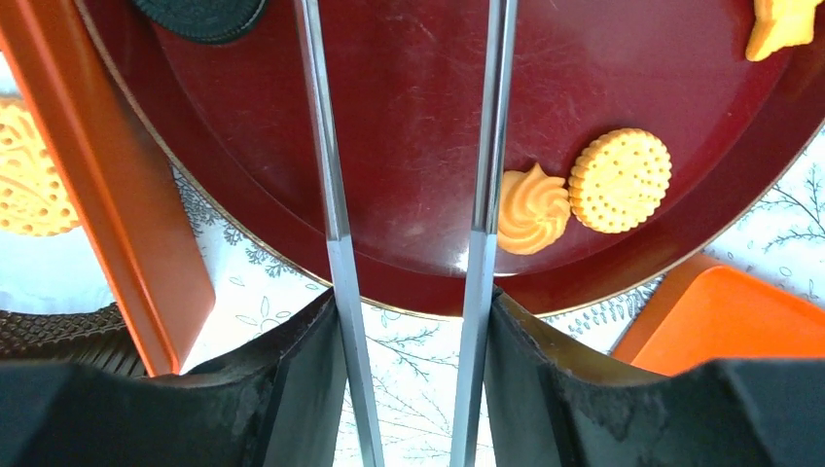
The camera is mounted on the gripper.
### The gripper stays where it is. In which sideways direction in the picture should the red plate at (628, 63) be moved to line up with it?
Left

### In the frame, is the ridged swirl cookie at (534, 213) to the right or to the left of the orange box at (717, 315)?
Left

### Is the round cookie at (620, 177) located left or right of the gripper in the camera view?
Right

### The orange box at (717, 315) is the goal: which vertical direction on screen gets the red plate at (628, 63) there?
Down

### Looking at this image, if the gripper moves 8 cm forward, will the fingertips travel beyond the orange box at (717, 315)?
Yep

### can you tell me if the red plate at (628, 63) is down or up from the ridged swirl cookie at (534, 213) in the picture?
Up

